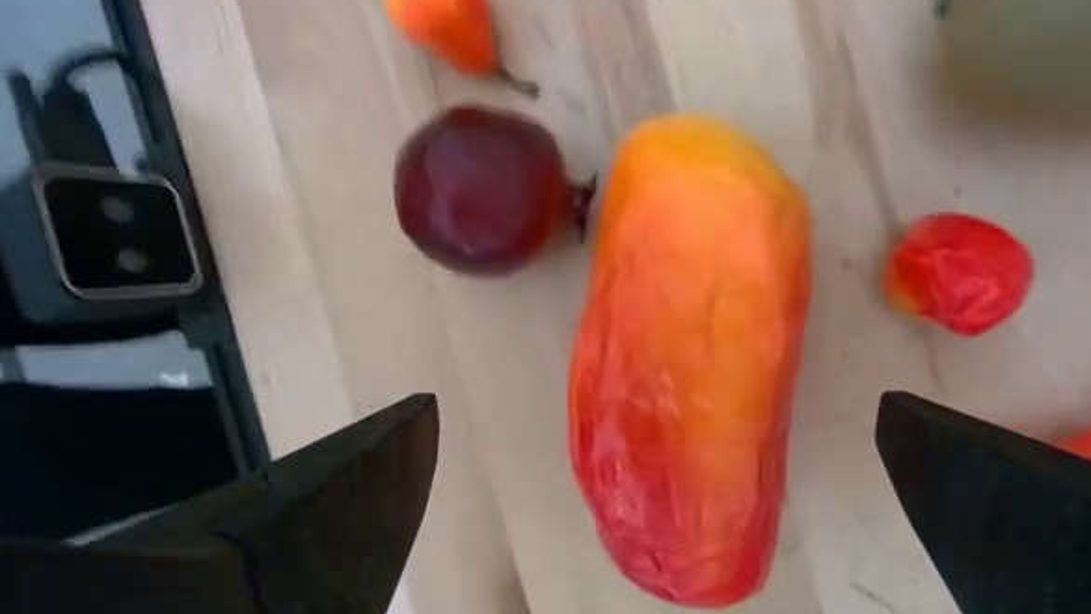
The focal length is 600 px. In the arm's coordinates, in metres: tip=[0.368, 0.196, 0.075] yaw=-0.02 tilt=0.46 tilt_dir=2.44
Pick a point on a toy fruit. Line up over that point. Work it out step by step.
Toy fruit: pixel (689, 345)
Spot straight below the gripper: (682, 396)
Error right in the image: about 0.001 m
Error up in the image: about 0.011 m
Image right, in the arm's axes = (cos(yaw), sin(yaw)) = (cos(-0.02), sin(-0.02)) = (1.000, -0.020)
Image up, in the arm's axes = (-sin(yaw), cos(yaw)) = (0.020, 1.000)
Move = error right * image right + error up * image up = 0.001 * (1.000, -0.020) + 0.011 * (0.020, 1.000) = (0.001, 0.011) m
New position = tip + move = (0.368, 0.196) + (0.001, 0.011) = (0.369, 0.207) m
Length of the move = sqrt(0.001^2 + 0.011^2) = 0.011 m
Already lined up (within 0.02 m)? 0.011 < 0.02, so yes
